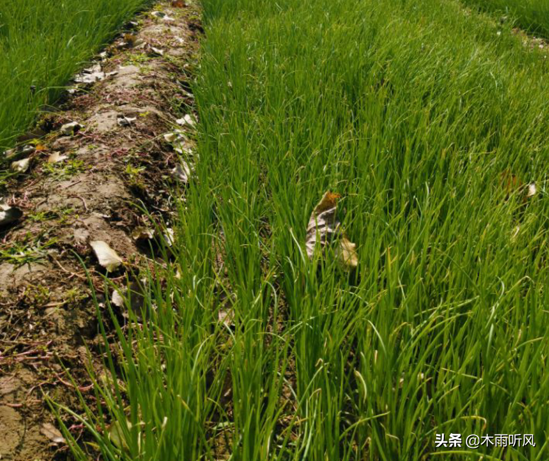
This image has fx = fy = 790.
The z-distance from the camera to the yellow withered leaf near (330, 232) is 1.48 m.
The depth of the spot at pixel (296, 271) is 1.36 m.
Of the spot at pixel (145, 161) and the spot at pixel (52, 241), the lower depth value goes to the spot at pixel (52, 241).
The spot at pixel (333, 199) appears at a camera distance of 1.50 m.
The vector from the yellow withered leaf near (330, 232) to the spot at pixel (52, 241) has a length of 0.51 m.
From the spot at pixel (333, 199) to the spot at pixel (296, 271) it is 0.20 m.
